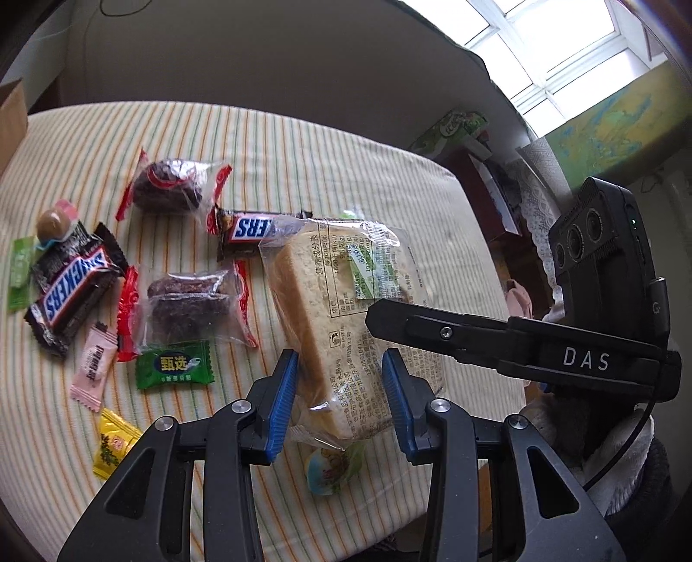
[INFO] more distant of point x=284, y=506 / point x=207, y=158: point x=207, y=158
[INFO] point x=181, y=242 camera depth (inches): 5.8
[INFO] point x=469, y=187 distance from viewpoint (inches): 27.5
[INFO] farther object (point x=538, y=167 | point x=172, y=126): point x=538, y=167
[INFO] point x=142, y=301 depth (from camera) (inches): 4.4
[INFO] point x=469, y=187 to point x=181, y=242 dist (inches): 31.2
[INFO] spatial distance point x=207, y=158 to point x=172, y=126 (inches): 2.2
